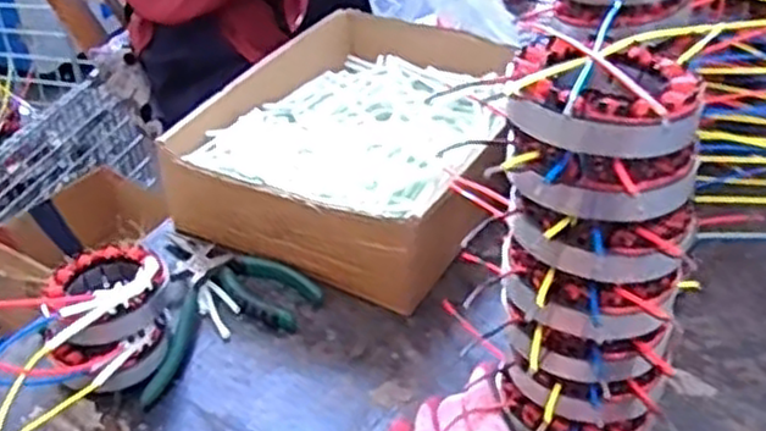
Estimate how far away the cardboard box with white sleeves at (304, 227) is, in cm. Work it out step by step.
Endpoints: (161, 136), (459, 250)
Actual size: about 29.3 cm
Size in the image = sqrt((459 - 161)^2 + (250 - 136)^2) = 319 px
Focal length: about 850 px
Distance from the camera = focal length * actual size / size in the image = 850 * 29.3 / 319 = 78.1 cm
